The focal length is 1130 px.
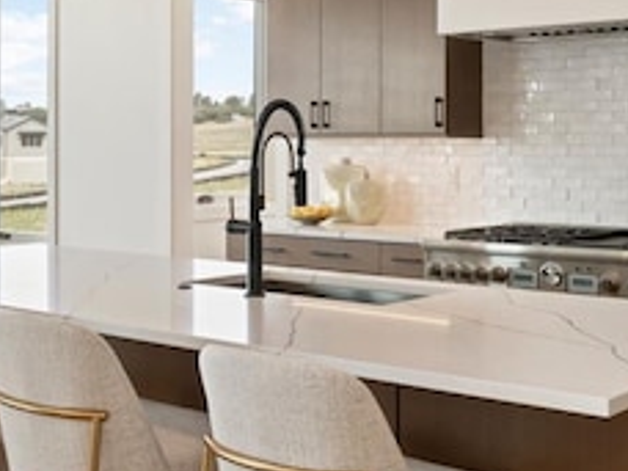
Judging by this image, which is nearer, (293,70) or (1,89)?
(293,70)

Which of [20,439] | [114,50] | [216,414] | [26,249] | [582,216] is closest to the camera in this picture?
[216,414]

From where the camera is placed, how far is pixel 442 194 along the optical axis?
5.77 meters

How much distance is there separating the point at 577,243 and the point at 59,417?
110 inches

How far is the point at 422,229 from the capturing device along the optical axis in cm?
560

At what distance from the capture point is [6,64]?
814 cm

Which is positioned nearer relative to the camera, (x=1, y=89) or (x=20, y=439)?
(x=20, y=439)

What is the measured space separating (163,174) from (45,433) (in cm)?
471

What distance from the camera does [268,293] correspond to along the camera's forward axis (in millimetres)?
3349

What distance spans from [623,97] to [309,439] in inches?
138

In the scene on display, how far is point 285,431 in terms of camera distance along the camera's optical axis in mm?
1956

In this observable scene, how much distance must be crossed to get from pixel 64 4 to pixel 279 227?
2879 mm

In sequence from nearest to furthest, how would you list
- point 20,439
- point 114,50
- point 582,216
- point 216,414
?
point 216,414
point 20,439
point 582,216
point 114,50

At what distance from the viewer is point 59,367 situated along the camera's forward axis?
2.33 m

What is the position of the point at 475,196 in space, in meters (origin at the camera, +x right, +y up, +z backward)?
(0.80, 0.20, -5.62)

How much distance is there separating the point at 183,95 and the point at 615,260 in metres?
3.46

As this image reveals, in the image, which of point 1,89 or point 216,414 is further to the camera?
point 1,89

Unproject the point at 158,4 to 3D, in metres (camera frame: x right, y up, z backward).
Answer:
(-0.97, 1.45, -7.00)

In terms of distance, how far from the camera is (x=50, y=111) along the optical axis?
7.78 m

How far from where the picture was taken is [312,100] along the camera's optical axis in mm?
5798

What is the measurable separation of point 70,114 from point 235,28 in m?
1.34

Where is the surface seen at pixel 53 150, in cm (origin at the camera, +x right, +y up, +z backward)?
(-179, 59, -778)

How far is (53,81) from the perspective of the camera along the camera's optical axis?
305 inches
